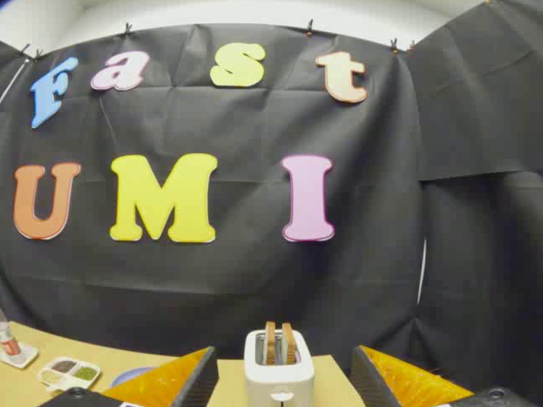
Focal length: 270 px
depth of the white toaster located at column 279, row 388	0.328 meters
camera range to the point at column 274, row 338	0.444 meters
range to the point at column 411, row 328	0.776 meters
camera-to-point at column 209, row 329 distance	0.745 meters
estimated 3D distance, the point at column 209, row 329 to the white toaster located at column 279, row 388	0.479 meters
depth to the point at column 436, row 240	0.772 meters
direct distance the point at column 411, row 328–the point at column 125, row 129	1.279 meters
